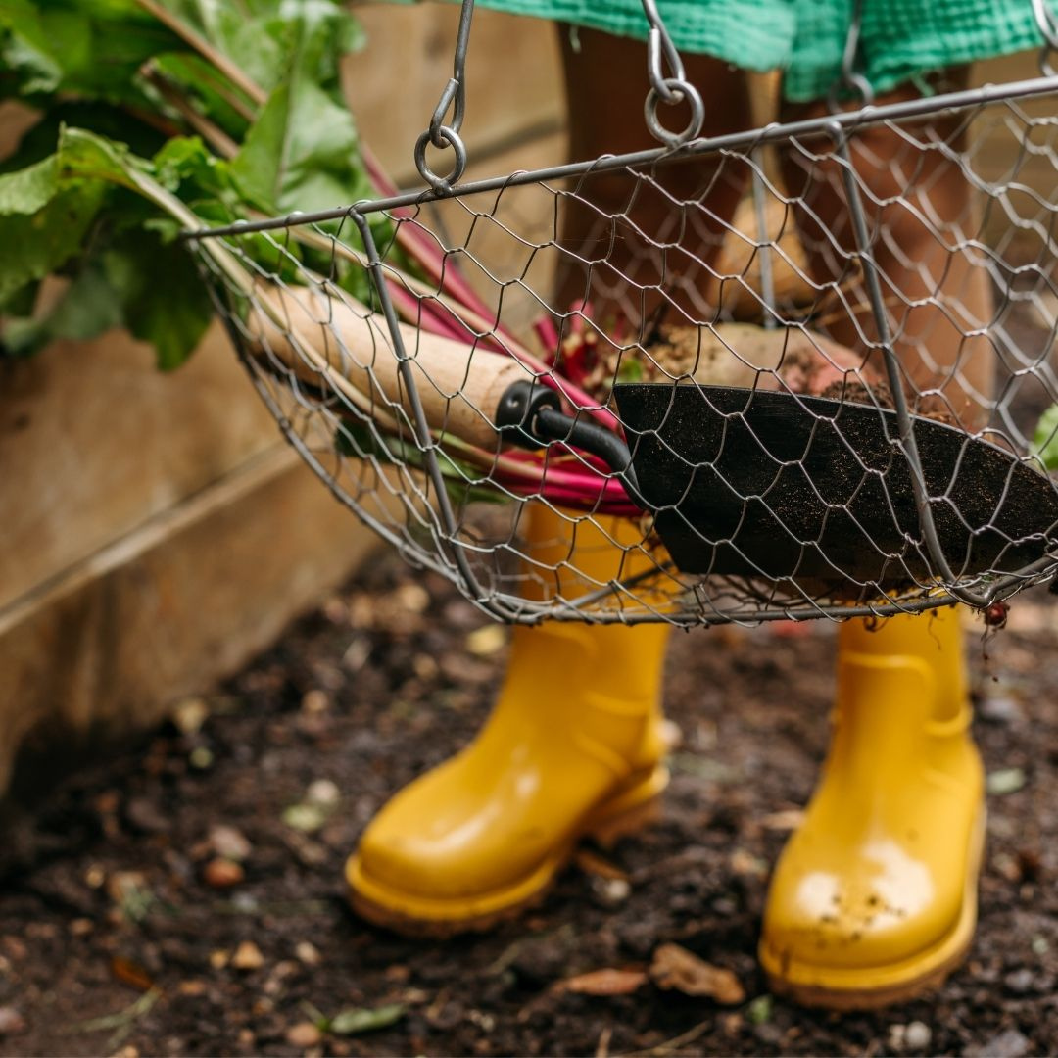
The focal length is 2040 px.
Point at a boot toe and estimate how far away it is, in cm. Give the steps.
Position in the image: (447, 851)
Edges: (354, 858), (553, 847)
Span in pixels = sqrt((553 - 354)^2 + (858 - 847)^2) = 199 px
Real span ≈ 11.0 cm
Distance = focal length * real span / span in pixels = 2040 * 11.0 / 199 = 112.8 cm
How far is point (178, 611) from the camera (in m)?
1.354
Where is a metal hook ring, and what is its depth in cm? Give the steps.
Position in the image: (677, 95)
Edges: (670, 146), (678, 78)
Span in pixels = sqrt((678 - 670)^2 + (146 - 78)^2) = 68 px
Real span ≈ 2.6 cm
Distance = focal length * real span / span in pixels = 2040 * 2.6 / 68 = 78.0 cm
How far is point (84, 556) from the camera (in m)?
1.265
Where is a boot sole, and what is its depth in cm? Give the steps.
Position in the image: (507, 897)
Edges: (371, 923), (660, 808)
Span in pixels = sqrt((660 - 371)^2 + (923 - 808)^2) = 311 px
Real span ≈ 17.4 cm
Distance = focal length * real span / span in pixels = 2040 * 17.4 / 311 = 114.1 cm
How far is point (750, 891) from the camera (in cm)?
115.1
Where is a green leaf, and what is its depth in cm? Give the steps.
Position in the image: (302, 153)
Edges: (277, 88), (321, 209)
Span in pixels = sqrt((321 - 277)^2 + (209 - 88)^2) = 129 px
Real span ≈ 6.2 cm
Distance = focal length * real span / span in pixels = 2040 * 6.2 / 129 = 98.0 cm
